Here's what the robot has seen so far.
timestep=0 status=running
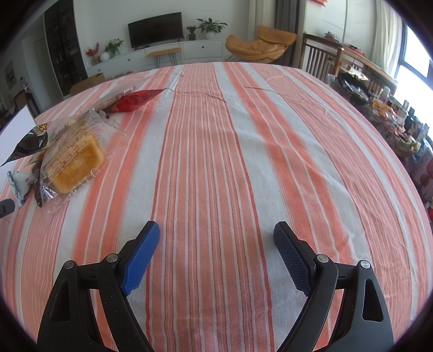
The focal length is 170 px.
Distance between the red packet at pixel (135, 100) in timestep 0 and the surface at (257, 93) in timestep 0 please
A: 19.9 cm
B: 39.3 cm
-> A
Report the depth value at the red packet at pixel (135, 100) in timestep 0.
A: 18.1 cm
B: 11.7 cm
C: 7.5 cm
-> A
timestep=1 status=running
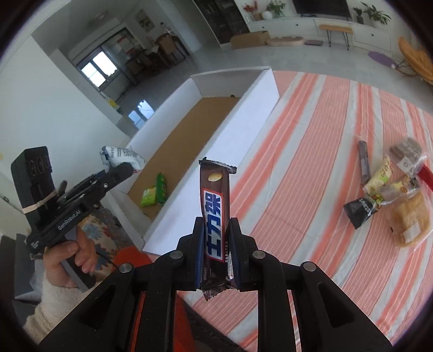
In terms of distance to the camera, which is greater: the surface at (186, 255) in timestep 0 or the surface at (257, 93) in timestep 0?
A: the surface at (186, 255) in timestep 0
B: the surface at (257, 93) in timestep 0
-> B
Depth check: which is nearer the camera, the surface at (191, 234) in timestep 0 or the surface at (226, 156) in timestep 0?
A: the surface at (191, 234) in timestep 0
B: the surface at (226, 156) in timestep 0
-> A
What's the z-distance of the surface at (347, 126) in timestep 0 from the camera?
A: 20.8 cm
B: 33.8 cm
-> A
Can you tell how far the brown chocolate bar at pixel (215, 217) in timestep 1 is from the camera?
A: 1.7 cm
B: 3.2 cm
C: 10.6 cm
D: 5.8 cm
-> C
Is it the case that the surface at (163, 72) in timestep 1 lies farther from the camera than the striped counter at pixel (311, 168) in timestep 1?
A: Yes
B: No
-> A
